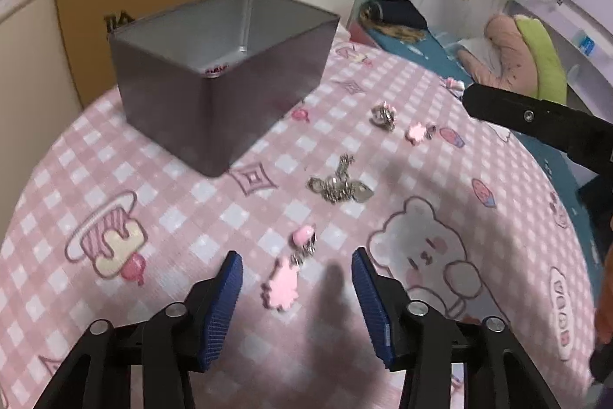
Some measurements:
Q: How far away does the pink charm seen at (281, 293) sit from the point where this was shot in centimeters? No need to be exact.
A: 12
